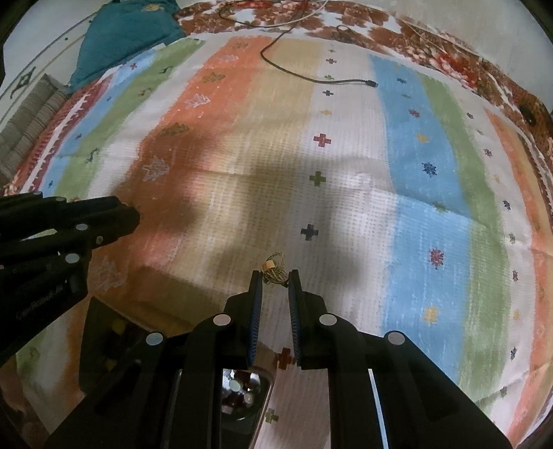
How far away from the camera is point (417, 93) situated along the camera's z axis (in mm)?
299

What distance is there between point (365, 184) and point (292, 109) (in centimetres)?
14.2

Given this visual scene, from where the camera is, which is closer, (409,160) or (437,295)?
(437,295)

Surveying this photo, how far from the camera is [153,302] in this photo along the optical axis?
175 millimetres

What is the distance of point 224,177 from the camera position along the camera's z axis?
0.226 metres

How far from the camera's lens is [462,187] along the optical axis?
21.5 cm

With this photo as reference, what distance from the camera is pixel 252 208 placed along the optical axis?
0.212m

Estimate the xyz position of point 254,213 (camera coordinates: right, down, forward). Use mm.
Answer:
(-21, -11, 210)

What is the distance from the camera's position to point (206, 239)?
0.201m

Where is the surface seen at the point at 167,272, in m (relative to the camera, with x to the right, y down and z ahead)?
(-0.103, 0.045, 0.186)

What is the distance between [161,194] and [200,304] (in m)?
0.127

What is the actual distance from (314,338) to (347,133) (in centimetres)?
24.2

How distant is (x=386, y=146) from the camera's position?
23.8 cm

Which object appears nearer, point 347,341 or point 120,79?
point 347,341

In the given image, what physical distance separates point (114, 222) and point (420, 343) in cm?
25.9

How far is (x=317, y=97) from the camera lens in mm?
276

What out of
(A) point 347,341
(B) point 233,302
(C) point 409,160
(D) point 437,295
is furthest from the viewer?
(C) point 409,160

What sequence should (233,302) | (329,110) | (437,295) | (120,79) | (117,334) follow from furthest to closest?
(120,79) > (329,110) > (437,295) > (117,334) > (233,302)

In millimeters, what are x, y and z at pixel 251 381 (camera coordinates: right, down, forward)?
(-21, 125, 142)

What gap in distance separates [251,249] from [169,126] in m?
0.212

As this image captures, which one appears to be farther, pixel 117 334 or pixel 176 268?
pixel 176 268

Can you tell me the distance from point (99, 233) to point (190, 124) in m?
0.222

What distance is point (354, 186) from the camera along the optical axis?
0.697 feet
